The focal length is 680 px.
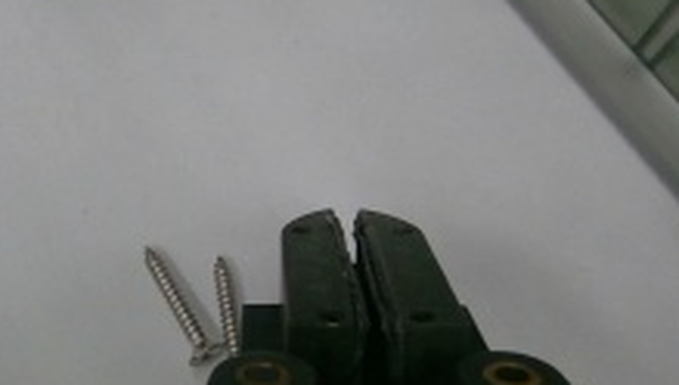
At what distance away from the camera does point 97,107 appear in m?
0.13

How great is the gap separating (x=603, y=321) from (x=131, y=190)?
0.292ft

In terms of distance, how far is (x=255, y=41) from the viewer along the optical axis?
0.451 ft

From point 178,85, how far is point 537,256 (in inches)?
3.01

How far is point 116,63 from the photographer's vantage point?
5.37 inches

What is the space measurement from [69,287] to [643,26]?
11.5 centimetres

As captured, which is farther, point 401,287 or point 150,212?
point 150,212

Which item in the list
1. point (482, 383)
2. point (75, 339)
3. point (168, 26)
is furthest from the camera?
point (168, 26)

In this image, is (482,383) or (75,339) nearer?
(482,383)

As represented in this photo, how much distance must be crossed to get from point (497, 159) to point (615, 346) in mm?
39

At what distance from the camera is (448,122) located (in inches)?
5.18

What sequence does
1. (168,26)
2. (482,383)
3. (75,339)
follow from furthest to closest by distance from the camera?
(168,26) > (75,339) > (482,383)

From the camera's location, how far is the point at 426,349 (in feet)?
0.24

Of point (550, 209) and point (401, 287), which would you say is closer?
point (401, 287)

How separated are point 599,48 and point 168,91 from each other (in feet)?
0.28

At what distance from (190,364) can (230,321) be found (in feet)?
0.03

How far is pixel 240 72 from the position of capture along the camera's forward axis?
0.444 feet

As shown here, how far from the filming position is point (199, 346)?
0.384ft

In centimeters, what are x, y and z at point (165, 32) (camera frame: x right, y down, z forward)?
(-3.6, -3.3, 13.9)

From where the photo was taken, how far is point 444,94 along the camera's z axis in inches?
5.26

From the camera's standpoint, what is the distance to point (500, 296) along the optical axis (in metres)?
0.12

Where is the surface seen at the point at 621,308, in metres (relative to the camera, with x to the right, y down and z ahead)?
(0.049, 0.020, 0.120)

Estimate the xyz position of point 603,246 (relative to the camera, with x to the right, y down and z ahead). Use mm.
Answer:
(47, 10, 124)
